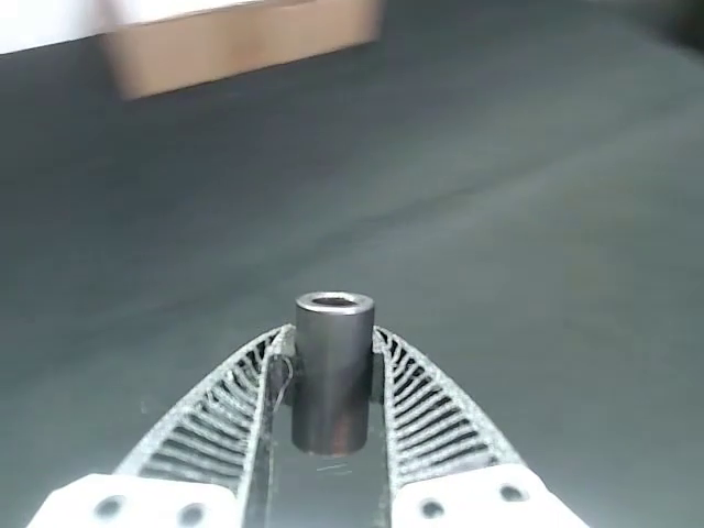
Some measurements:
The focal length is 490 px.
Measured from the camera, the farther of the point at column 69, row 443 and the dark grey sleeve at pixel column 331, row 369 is the point at column 69, row 443.
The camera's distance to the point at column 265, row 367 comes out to 114 mm.
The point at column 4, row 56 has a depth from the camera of 409 mm.
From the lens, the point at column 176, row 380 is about 237 mm away.
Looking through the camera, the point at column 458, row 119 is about 383 mm away.
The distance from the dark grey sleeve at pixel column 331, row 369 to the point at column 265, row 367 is 16 mm.
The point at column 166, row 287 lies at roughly 268 mm from the camera.
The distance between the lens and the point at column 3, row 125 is 349 mm.
